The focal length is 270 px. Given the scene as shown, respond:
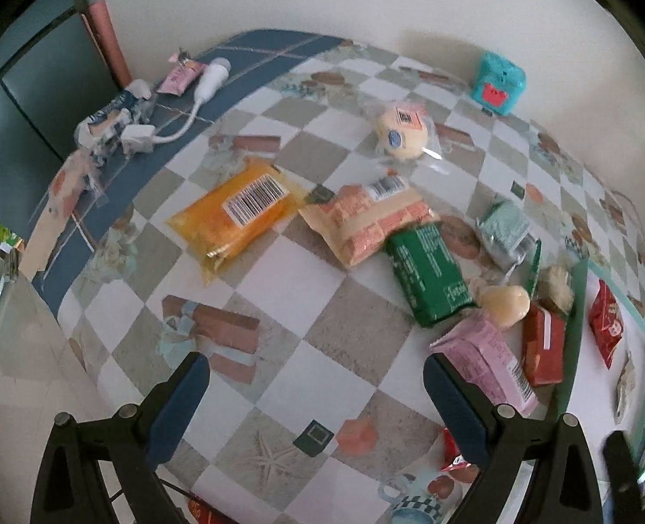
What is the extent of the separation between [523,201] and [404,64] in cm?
32.1

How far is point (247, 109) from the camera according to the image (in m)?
0.304

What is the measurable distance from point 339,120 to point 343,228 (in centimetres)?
17.3

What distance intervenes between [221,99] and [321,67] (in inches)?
6.64

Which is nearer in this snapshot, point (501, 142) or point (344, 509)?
point (344, 509)

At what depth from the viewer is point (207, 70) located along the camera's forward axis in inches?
12.27

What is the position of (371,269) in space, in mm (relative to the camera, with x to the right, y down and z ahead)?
(40, 6, 214)

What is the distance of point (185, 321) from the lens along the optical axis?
0.642ft

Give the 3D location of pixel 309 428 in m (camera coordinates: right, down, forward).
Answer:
(-0.009, 0.119, 0.163)

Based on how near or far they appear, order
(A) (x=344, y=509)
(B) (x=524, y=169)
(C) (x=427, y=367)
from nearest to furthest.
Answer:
(C) (x=427, y=367)
(A) (x=344, y=509)
(B) (x=524, y=169)

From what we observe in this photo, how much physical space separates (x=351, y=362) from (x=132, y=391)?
19.1 cm

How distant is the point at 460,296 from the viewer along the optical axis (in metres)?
0.179

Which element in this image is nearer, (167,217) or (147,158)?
(167,217)

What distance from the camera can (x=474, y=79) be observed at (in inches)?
13.84

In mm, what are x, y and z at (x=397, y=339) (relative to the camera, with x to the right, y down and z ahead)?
(58, 58, 191)

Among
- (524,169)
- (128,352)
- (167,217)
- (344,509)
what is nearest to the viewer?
(344,509)

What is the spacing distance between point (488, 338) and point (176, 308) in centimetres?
24.7

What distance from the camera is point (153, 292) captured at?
0.672 ft

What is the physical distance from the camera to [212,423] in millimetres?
162

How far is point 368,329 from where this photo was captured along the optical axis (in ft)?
0.639

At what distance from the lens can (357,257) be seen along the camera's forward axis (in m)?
0.199

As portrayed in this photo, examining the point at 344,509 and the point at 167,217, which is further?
the point at 167,217

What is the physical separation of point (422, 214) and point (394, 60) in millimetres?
374
